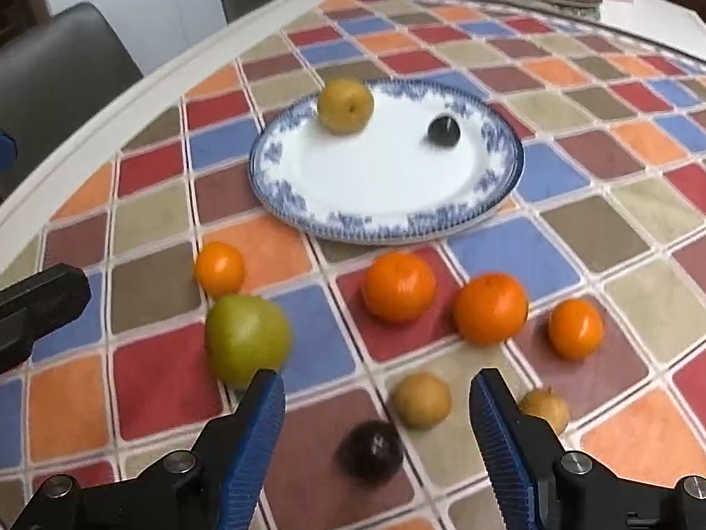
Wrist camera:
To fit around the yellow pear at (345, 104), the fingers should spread 48 millimetres.
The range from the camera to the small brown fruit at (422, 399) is 193 millimetres.
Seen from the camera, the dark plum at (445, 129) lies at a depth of 337 millimetres.
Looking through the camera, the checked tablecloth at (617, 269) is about 263 millimetres away.
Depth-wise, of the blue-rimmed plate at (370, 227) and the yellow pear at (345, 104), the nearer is the blue-rimmed plate.
